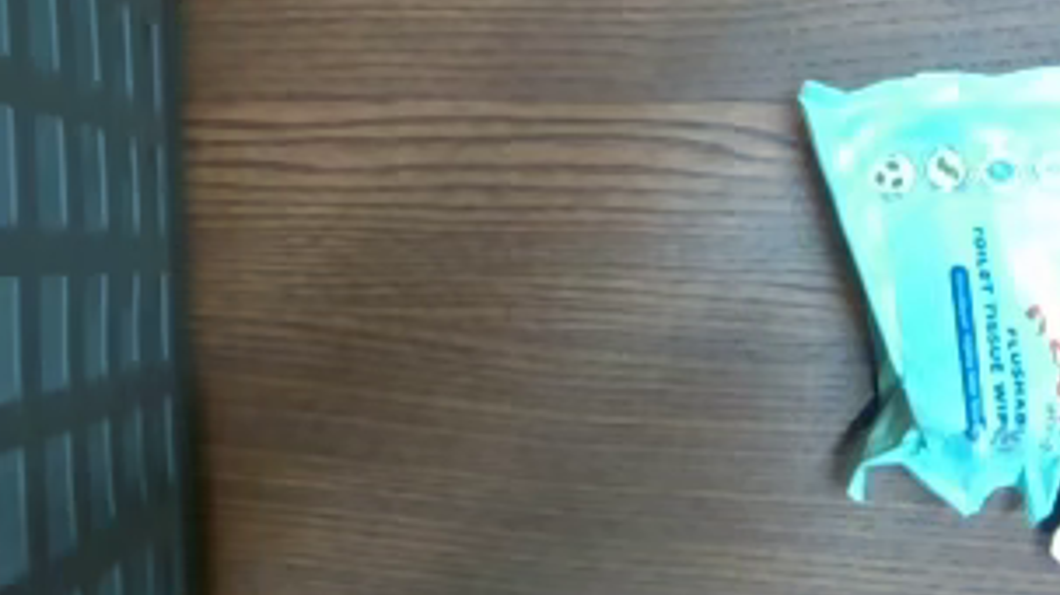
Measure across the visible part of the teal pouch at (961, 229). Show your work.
Real size ≈ 12.1 cm
Edge pixels: (952, 76), (980, 506)
Size in the image = √((980 - 952)² + (506 - 76)²) = 431 px
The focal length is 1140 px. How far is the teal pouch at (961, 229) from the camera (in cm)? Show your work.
Depth = focal length × real size / size in the image = 1140 × 12.1 / 431 = 32.0 cm
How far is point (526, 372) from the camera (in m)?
0.36
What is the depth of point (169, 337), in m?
0.34
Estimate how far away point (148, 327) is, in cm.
32.7
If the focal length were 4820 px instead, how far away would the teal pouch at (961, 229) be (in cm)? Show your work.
Depth = focal length × real size / size in the image = 4820 × 12.1 / 431 = 135.3 cm
